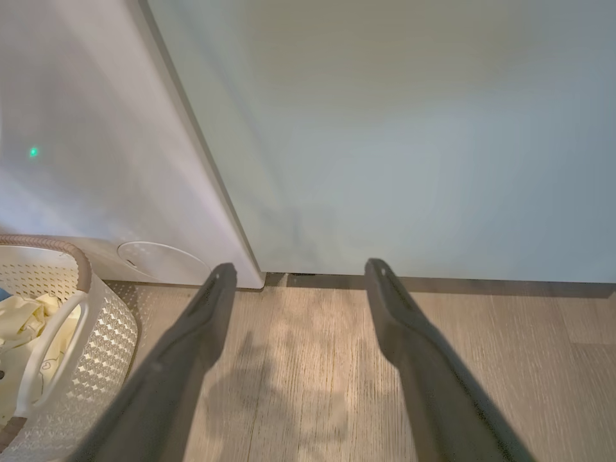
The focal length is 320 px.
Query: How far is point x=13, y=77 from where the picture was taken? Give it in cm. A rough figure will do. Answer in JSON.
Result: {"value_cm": 18}
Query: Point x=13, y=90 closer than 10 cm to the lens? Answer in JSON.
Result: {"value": false}
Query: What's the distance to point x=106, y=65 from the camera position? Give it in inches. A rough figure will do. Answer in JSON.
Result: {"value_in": 7}
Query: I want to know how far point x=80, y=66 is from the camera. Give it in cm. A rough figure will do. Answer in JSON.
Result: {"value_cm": 17}
